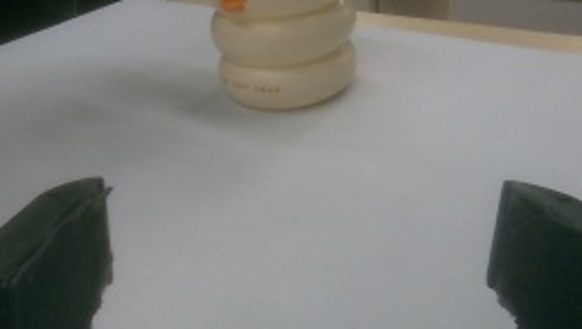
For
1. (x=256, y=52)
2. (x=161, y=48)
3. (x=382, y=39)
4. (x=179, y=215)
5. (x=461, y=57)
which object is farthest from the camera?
(x=161, y=48)

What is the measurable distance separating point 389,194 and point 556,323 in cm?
17.7

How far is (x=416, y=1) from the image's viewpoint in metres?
1.748

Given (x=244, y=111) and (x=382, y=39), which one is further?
(x=382, y=39)

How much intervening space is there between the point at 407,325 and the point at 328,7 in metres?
0.206

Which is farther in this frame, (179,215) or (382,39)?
(382,39)

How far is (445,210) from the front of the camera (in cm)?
24.5

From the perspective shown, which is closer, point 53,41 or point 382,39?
point 382,39

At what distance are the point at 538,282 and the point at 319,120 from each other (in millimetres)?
250

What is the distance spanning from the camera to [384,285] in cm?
20.9

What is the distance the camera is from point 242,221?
0.822 ft

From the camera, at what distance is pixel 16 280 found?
0.060 meters

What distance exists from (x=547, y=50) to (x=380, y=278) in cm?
27.4

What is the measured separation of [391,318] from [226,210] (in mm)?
104

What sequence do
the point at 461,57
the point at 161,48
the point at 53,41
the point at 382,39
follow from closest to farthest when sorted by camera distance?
the point at 461,57
the point at 382,39
the point at 161,48
the point at 53,41

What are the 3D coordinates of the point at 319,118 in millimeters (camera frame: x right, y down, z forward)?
(18, -31, 333)

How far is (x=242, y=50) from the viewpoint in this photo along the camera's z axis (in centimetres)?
32.2

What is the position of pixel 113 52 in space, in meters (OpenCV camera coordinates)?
(-0.176, -0.111, 0.474)

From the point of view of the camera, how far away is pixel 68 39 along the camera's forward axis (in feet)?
1.703

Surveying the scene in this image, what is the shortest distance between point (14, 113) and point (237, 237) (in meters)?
0.257

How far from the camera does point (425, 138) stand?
0.301 meters

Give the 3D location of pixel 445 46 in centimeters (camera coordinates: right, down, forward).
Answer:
(12.6, -9.7, 41.3)

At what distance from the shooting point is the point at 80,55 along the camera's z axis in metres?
0.477
